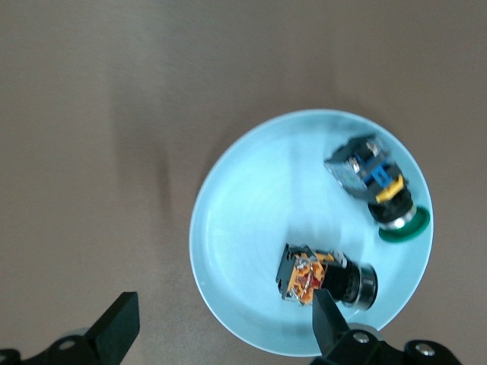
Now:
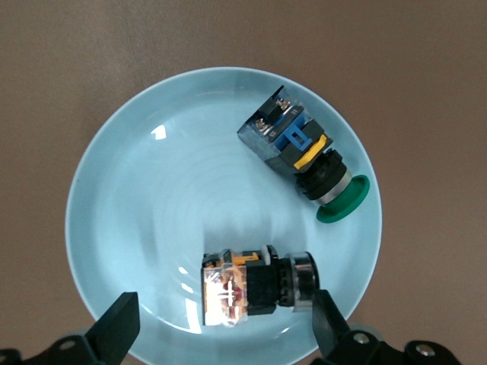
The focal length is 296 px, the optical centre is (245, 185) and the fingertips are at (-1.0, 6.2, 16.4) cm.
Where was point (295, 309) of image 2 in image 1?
[352, 305]
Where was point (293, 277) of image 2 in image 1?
[360, 283]
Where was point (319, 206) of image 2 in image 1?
[382, 227]
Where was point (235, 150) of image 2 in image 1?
[319, 173]
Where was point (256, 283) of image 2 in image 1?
[332, 279]
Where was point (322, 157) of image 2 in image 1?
[396, 192]
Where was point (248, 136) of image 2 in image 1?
[336, 167]
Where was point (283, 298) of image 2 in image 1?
[346, 295]
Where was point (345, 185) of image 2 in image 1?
[411, 217]
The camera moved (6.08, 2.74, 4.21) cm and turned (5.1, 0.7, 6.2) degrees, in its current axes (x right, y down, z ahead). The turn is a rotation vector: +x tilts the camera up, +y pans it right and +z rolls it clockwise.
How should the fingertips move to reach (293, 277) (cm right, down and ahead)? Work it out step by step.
In image 1: (360, 283)
Lens distortion: small
With the camera's turn undone = (360, 283) rotated by (-5.1, -0.7, -6.2) degrees = (371, 299)
Disparity in x = 371 - 293 = 78 px
Pixels from centre = 371 - 245 = 126 px
Depth = (focal length · move right - pixels from centre · move ahead) / disparity = (296 · 6.08 - 126 · 4.21) / 78 = (1799.68 - 530.46) / 78 = 1269.22 / 78 = 16.3 cm
Right of the camera = (x - centre x) · depth / focal length = (293 - 245) · 16.3 / 296 = 2.6 cm
Down from the camera = (y - centre y) · depth / focal length = (277 - 185) · 16.3 / 296 = 5.1 cm
Offset = (right, down, depth) - fingertips = (2.6, 5.1, 16.3) - (-1.0, 6.2, 16.4) = (3.6, -1.1, -0.1) cm
Between the fingers? maybe
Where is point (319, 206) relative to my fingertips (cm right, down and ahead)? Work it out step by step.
In image 1: (382, 227)
Lens distortion: small
With the camera's turn undone = (382, 227) rotated by (-5.1, -0.7, -6.2) degrees = (385, 239)
Disparity in x = 385 - 319 = 66 px
Pixels from centre = 385 - 245 = 140 px
Depth = (focal length · move right - pixels from centre · move ahead) / disparity = (296 · 6.08 - 140 · 4.21) / 66 = (1799.68 - 589.4) / 66 = 1210.28 / 66 = 18.3 cm
Right of the camera = (x - centre x) · depth / focal length = (319 - 245) · 18.3 / 296 = 4.6 cm
Down from the camera = (y - centre y) · depth / focal length = (206 - 185) · 18.3 / 296 = 1.3 cm
Offset = (right, down, depth) - fingertips = (4.6, 1.3, 18.3) - (-1.0, 6.2, 16.4) = (5.6, -4.9, 1.9) cm
Between the fingers? no
